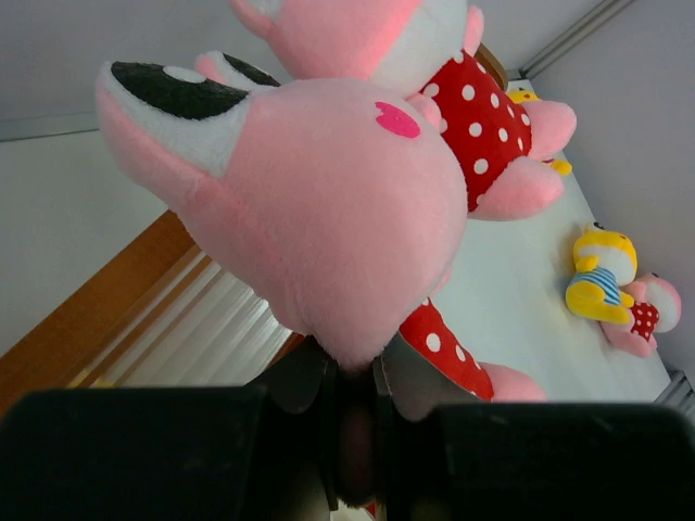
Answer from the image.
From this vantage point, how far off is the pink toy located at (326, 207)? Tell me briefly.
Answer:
Roughly 92 millimeters.
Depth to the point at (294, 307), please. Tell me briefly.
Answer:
Approximately 93 millimeters.
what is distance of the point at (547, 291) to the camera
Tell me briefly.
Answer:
The depth is 763 millimeters.
